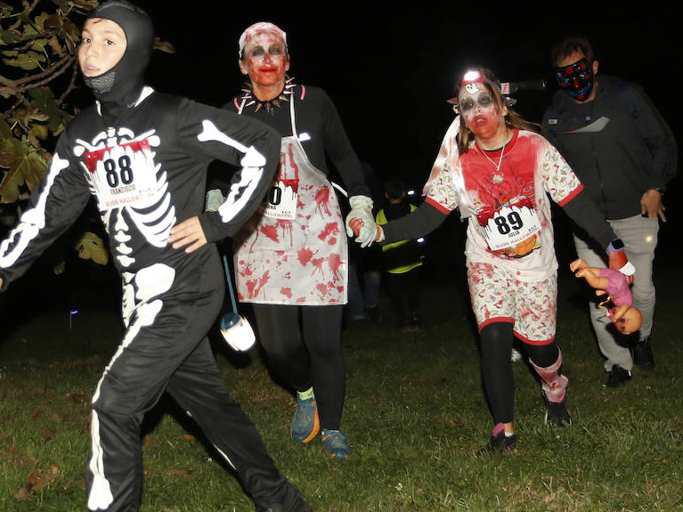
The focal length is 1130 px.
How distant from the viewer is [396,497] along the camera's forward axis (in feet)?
18.6

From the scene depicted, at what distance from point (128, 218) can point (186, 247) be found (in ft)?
0.91

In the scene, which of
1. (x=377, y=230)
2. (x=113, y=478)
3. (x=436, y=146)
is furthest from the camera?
(x=436, y=146)

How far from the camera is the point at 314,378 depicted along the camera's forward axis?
6.79m

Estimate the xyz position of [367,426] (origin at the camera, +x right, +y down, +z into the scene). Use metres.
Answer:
(0.17, 1.12, 7.42)

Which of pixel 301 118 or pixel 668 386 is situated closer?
pixel 301 118

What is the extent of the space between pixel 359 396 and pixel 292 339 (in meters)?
1.90

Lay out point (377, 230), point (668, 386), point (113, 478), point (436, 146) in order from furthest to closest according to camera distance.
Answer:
point (436, 146)
point (668, 386)
point (377, 230)
point (113, 478)

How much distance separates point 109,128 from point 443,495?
98.5 inches

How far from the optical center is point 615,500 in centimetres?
544

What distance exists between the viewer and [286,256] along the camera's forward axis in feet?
21.5

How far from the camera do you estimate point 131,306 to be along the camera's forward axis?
184 inches

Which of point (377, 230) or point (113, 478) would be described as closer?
point (113, 478)

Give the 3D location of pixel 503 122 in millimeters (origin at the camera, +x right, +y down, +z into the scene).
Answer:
(896, -737, 6300)

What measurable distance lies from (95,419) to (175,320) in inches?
20.3

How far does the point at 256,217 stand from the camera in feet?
21.9

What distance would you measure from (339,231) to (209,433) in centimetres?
199

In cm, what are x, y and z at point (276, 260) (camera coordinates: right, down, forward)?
(-38, 3, 657)

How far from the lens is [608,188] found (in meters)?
8.32

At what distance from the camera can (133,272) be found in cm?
467

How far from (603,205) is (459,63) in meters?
27.6

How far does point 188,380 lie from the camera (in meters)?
4.87
